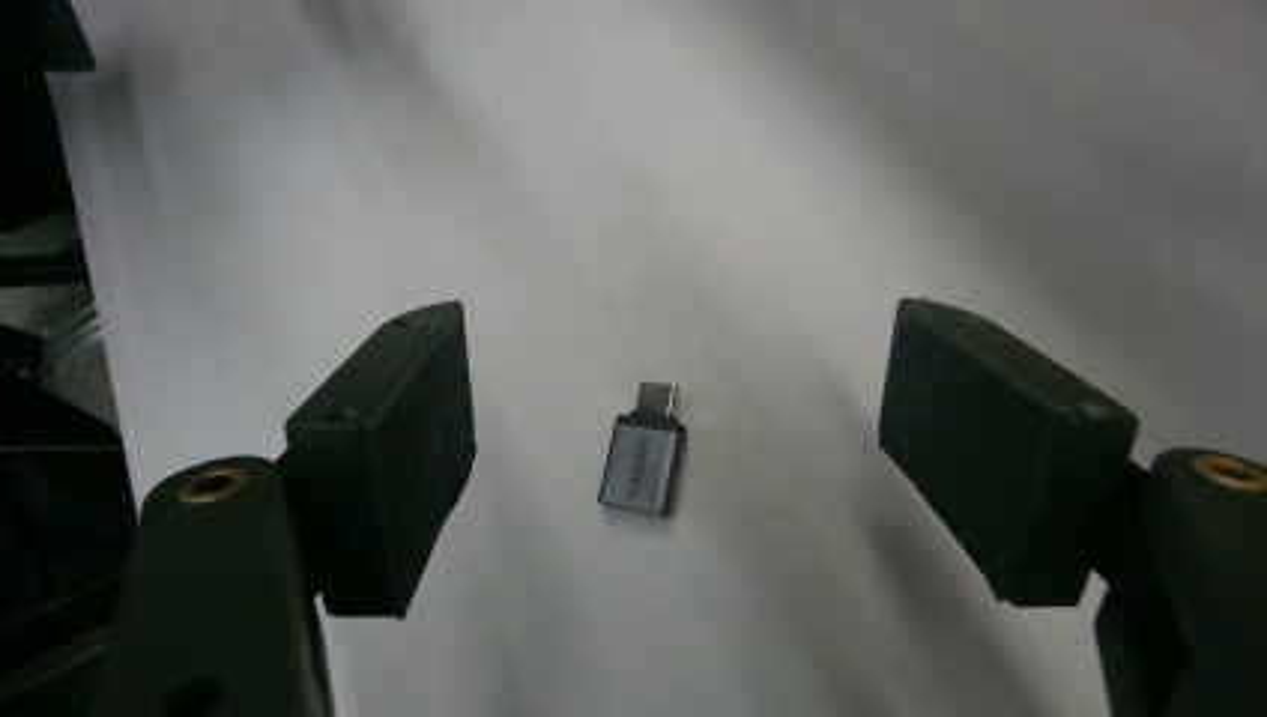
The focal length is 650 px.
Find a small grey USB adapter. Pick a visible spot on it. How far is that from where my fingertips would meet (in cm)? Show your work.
Where the fingertips would meet: pixel (683, 408), depth ~ 11.2 cm
Small grey USB adapter: pixel (649, 434), depth ~ 12.8 cm
Forward = object depth - fingertip depth = 12.8 - 11.2 = 1.6 cm
Right of the fingertips ~ -0.5 cm
Down from the fingertips ~ 0.6 cm
Straight-line distance = sqrt(forward**2 + right**2 + down**2) = sqrt(1.6**2 + (-0.5)**2 + 0.6**2) = 1.8 cm
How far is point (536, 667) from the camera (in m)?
0.124
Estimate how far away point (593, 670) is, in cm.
12.1
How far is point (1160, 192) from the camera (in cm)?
12.4
